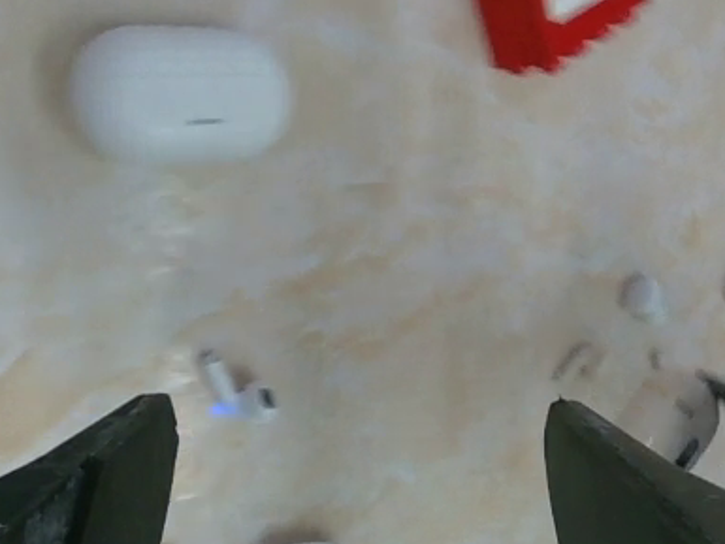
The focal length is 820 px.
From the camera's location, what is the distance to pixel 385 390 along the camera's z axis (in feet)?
1.072

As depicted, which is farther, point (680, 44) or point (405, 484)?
point (680, 44)

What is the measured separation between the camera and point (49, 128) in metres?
0.236

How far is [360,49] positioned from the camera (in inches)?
11.67

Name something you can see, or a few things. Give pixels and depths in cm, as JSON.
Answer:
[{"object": "ribbed white case", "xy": [179, 95], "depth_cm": 23.4}, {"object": "wireless bluetooth earbuds", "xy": [236, 388], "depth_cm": 28.4}]

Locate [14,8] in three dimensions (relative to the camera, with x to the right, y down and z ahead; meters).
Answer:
(-0.096, -0.073, 0.226)

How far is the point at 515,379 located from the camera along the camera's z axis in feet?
1.220

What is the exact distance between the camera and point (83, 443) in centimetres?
11.8

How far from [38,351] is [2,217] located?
4.1 cm

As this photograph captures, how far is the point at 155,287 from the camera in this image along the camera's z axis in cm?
26.2

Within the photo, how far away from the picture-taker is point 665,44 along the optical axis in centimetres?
40.1

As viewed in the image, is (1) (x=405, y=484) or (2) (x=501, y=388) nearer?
(1) (x=405, y=484)

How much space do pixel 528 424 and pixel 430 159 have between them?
141 millimetres

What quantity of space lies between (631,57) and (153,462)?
0.325 meters

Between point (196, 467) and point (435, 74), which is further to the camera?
point (435, 74)

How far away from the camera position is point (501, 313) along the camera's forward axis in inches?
14.19

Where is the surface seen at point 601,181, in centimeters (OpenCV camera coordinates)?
(11.3, -4.2, 38.8)

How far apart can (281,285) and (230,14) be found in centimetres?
9.2
